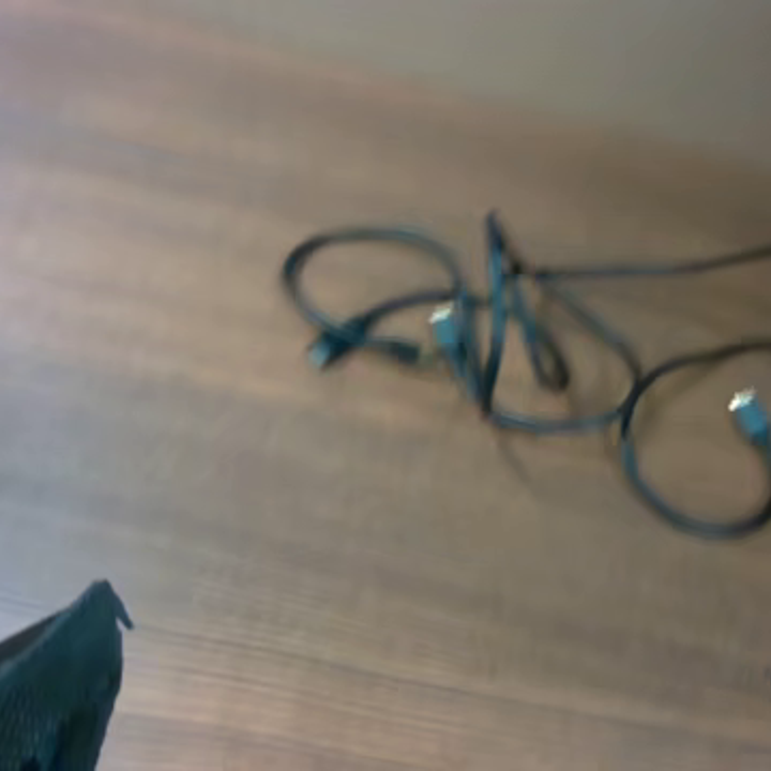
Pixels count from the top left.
Horizontally, the small connector at column 746, row 405 is offset from the gripper to the right.
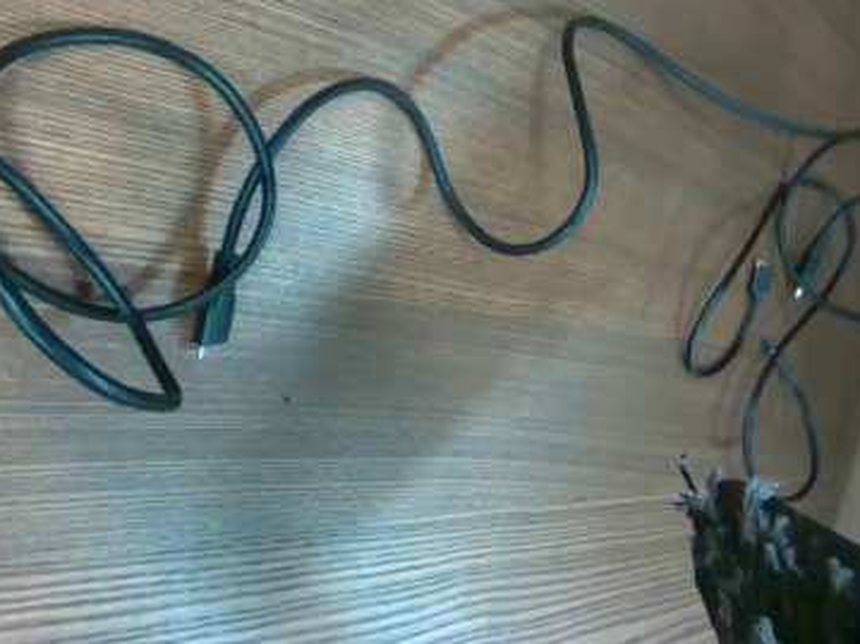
Horizontally, the small plug at column 212, row 319 is offset from the gripper to the left.
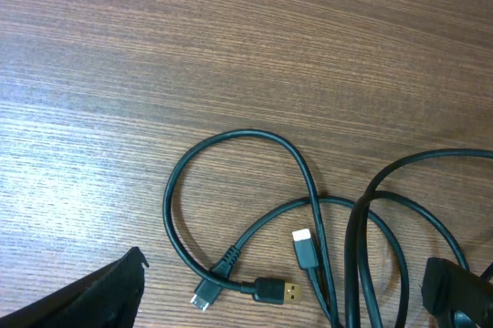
Horizontally, the small connector at column 304, row 246 is offset from the gripper to the right.
